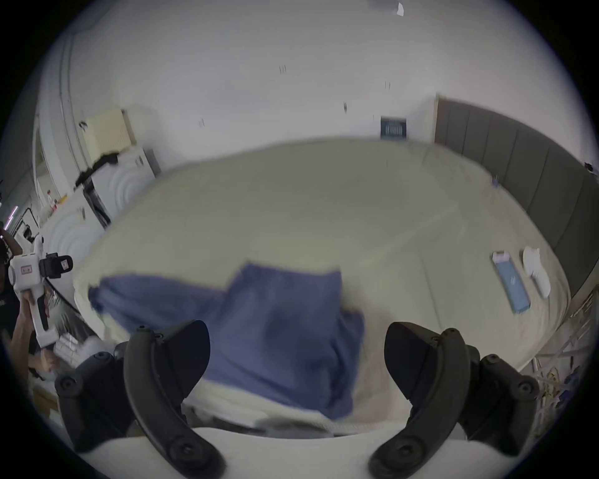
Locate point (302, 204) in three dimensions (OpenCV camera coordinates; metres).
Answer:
(0.007, -0.087, 0.431)

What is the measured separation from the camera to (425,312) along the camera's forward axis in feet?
0.68

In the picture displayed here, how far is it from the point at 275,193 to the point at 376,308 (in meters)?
0.40

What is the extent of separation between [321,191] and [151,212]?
29.22 inches

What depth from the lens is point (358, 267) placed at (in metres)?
0.28

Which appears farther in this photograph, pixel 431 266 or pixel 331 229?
pixel 331 229

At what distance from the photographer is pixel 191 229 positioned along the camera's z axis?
0.44 meters

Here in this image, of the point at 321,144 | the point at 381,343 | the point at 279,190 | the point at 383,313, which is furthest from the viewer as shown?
the point at 321,144

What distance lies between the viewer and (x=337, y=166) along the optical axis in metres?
0.58

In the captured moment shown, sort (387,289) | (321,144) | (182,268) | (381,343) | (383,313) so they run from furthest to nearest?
(321,144), (182,268), (387,289), (383,313), (381,343)

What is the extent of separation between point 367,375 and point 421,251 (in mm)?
231

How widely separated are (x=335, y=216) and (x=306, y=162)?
1.210 feet

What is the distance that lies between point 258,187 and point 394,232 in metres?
0.42

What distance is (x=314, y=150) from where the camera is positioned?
76.5 cm

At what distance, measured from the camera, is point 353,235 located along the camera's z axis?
333 mm

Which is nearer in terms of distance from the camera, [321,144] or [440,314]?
[440,314]

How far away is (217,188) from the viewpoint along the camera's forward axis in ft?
1.98

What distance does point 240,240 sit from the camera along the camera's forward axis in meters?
0.37

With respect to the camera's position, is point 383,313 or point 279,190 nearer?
point 383,313

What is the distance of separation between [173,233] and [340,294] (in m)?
0.49

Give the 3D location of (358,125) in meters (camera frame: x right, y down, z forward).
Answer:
(0.364, -0.702, 0.908)

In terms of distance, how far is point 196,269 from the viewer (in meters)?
0.33

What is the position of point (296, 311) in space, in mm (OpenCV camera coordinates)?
(-4, 96, 228)
